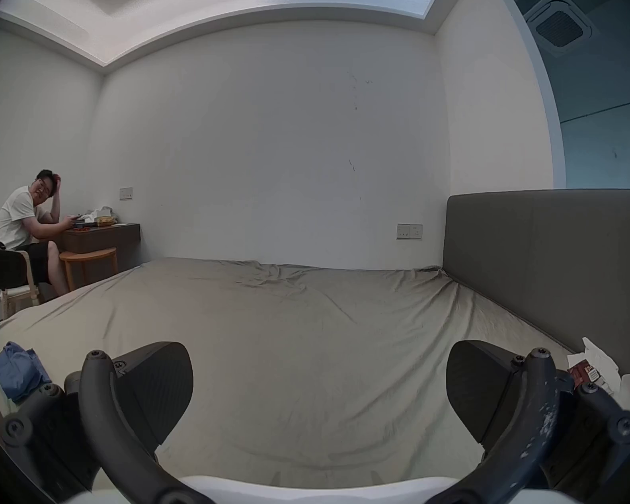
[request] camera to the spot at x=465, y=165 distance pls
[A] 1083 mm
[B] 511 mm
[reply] [A]
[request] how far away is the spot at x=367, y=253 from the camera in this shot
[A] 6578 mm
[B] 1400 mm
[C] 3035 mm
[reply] [B]
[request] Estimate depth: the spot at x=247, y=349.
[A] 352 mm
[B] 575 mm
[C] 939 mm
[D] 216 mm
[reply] [B]
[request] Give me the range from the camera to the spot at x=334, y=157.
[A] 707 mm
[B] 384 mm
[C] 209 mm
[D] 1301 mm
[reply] [D]
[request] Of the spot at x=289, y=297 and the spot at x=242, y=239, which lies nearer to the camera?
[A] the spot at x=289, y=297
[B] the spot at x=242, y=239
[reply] [A]
